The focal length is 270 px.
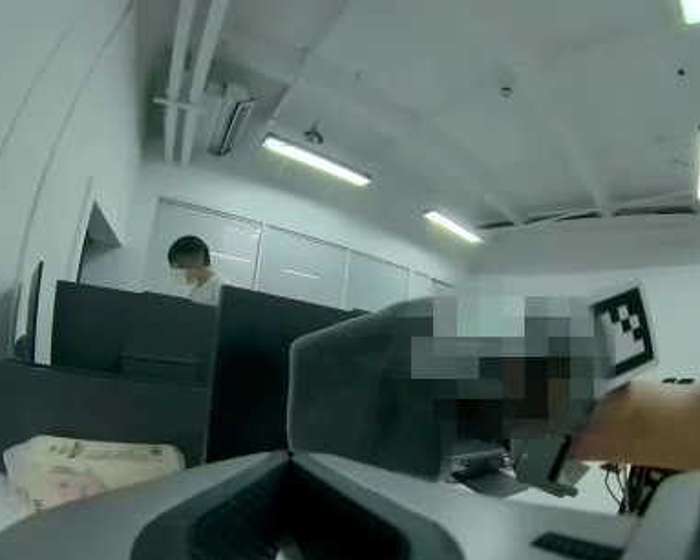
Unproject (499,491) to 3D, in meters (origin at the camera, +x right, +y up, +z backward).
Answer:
(0.490, -0.610, -0.677)

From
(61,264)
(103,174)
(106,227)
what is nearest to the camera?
(61,264)

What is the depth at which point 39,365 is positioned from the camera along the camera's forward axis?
30.3 cm

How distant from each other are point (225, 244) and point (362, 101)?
2078mm

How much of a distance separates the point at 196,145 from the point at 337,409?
329.4 cm

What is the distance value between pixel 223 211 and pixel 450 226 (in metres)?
2.919

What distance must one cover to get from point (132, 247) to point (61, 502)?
103.94 inches

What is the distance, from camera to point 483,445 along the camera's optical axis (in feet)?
2.329

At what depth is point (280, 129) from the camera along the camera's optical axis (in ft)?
10.229

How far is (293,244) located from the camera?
321.6cm

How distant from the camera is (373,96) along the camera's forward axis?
2.764 metres

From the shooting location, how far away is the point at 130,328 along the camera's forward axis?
496 millimetres

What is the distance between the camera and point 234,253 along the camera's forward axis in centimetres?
278.6

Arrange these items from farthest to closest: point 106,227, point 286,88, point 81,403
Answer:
1. point 286,88
2. point 106,227
3. point 81,403

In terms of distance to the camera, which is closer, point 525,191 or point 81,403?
point 81,403

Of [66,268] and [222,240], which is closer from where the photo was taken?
[66,268]

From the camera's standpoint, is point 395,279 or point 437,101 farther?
point 395,279

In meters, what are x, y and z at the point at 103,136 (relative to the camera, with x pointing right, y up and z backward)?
(-1.373, 0.915, -1.138)

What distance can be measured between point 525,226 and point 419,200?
188.2 cm

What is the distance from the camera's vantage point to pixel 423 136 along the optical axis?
10.410 feet

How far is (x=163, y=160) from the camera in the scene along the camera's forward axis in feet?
7.915

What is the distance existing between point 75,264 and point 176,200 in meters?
1.628

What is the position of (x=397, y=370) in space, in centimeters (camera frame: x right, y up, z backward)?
(3.8, -6.8, -20.6)
